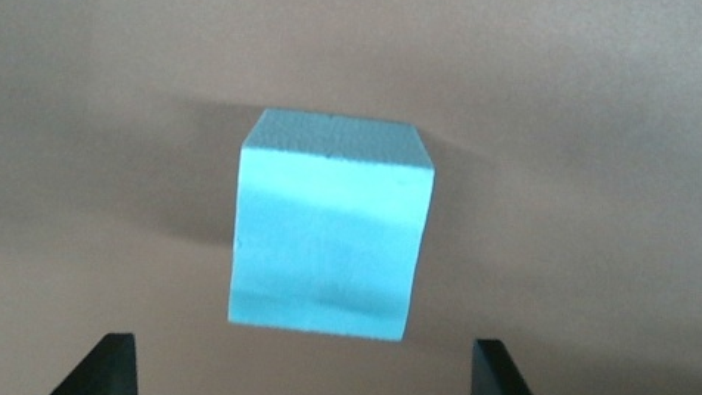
Input: Which way is the light blue block from the fingertips, left or right, and how far?
Output: right by 0.8 cm
Input: how far in front of the tool tip is the light blue block, along the approach
Output: roughly 1.6 cm
